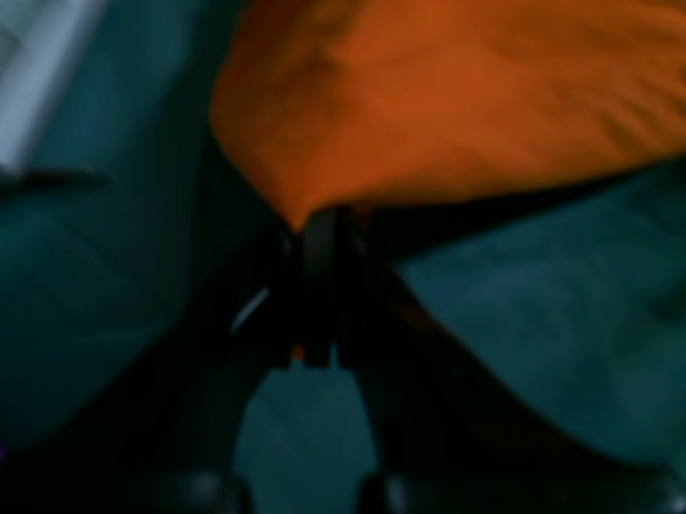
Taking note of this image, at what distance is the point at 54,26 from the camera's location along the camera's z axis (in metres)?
0.197

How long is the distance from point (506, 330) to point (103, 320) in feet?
0.688

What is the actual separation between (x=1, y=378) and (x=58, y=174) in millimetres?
106

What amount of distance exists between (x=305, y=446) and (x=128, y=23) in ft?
0.821

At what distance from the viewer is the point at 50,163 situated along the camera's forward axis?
0.194 metres

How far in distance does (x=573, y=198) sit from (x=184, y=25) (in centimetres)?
24.0

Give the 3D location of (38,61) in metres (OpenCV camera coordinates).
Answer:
(-0.160, -0.103, 0.192)

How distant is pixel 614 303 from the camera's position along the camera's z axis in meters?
0.222

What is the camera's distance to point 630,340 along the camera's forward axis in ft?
0.721

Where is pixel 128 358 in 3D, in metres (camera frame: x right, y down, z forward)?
(-0.108, 0.051, 0.187)

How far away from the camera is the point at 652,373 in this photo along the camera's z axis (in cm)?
21.9

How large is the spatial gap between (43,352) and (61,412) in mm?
31

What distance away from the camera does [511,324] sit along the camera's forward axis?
21.3 cm

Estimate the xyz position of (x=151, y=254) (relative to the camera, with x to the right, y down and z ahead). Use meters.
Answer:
(-0.100, -0.001, 0.196)

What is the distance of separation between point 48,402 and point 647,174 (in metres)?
0.344

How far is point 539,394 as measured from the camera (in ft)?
0.690

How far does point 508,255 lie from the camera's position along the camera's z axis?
21.8cm

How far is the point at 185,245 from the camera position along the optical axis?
0.198 metres
